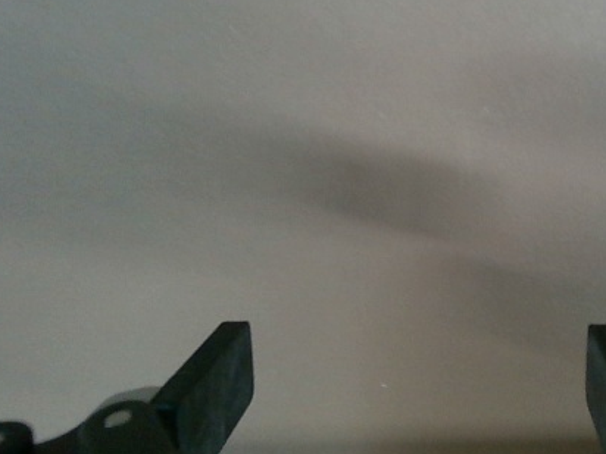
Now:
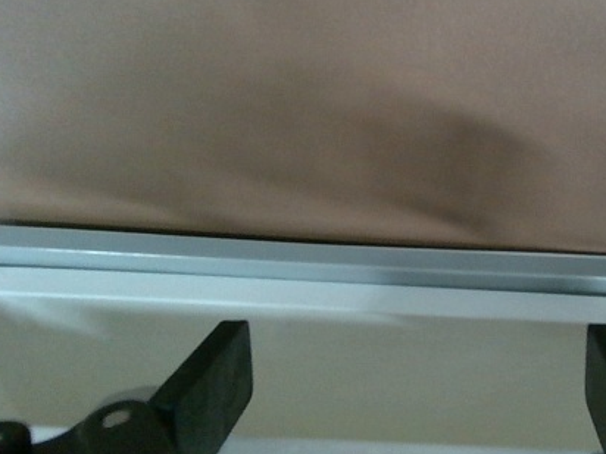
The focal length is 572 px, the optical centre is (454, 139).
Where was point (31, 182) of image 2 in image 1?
out of view
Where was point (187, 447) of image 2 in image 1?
on the gripper
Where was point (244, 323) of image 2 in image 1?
on the gripper
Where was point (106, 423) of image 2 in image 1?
on the gripper
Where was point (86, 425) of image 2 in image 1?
on the gripper
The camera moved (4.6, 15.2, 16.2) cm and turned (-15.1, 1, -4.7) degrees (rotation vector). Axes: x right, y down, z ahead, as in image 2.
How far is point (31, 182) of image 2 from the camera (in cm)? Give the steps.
Same point in image 1: out of view, so can't triangulate
Depth ≈ 20.0 cm
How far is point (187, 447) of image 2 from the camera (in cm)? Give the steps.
Same point in image 1: it moves with the camera, so can't triangulate
Depth ≈ 11.6 cm
